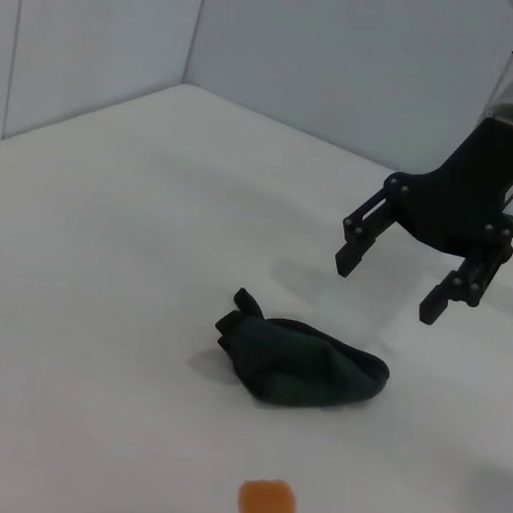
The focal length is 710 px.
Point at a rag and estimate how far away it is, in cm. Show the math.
Position in the image: (301, 364)
Edge pixels: (215, 326), (361, 401)
Apparent size = √((361 - 215)² + (401 - 326)²) = 164 px
Real size ≈ 11.7 cm
Depth = focal length · real size / apparent size = 710 · 11.7 / 164 = 50.7 cm
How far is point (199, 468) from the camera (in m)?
0.420
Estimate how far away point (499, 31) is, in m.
0.840
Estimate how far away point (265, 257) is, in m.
0.660
